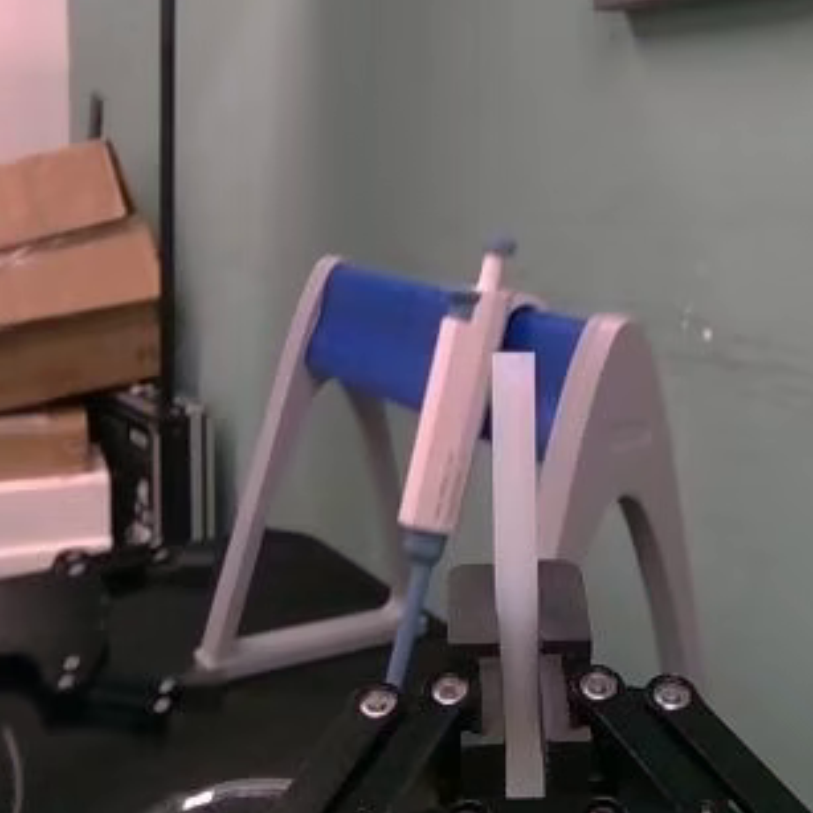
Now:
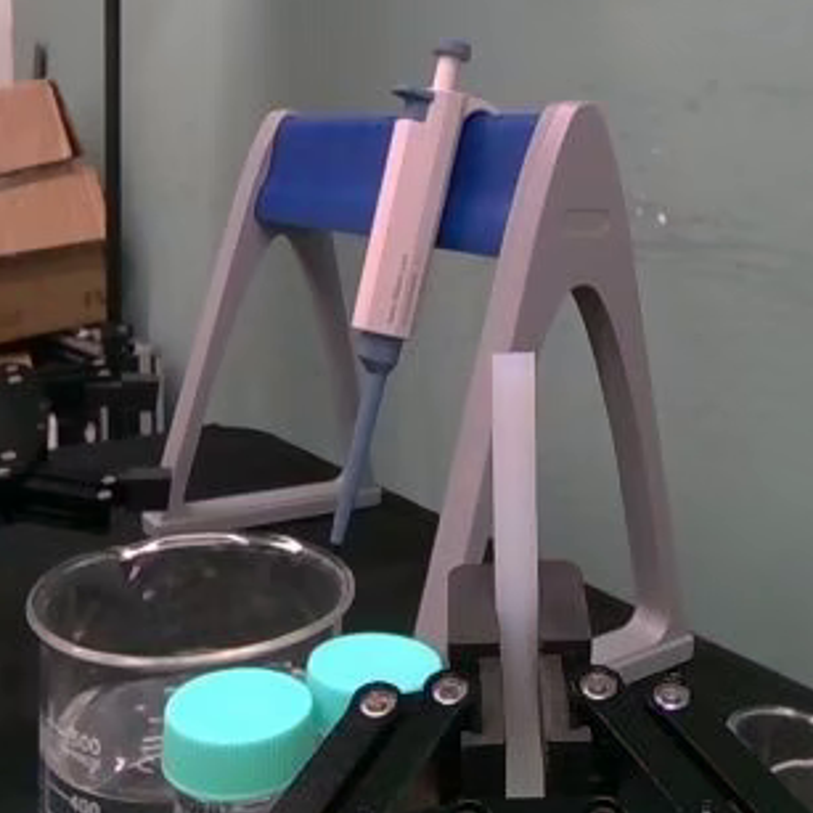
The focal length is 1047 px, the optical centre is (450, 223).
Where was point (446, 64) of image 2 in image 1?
[491, 261]
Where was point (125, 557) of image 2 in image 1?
[183, 809]
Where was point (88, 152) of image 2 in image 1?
[142, 210]
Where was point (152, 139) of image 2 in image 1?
[204, 200]
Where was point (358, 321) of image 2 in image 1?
[406, 515]
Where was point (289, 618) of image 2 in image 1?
out of view
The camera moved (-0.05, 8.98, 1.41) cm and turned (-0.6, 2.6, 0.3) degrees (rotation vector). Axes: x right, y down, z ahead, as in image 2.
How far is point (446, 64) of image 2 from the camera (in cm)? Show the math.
Match in image 1: (491, 261)
Lens distortion: small
Corrected for the turn = (491, 261) rotated by (0.6, -2.6, -0.3) degrees = (444, 250)
Parallax in y = 250 − 64 = 186 px
Pixels from centre = 250 − 223 = 27 px
Depth = (focal length × move down − pixels from centre × move ahead) / parallax = (1047 × 8.98 − 27 × 1.41) / 186 = (9402.06 − 38.07) / 186 = 9363.99 / 186 = 50.3 cm
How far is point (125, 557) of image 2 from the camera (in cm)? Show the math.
Match in image 1: (183, 809)
Lens distortion: small
Corrected for the turn = (183, 809) rotated by (0.6, -2.6, -0.3) degrees = (137, 803)
Parallax in y = 803 − 557 = 246 px
Pixels from centre = 803 − 223 = 580 px
Depth = (focal length × move down − pixels from centre × move ahead) / parallax = (1047 × 8.98 − 580 × 1.41) / 246 = (9402.06 − 817.8) / 246 = 8584.26 / 246 = 34.9 cm
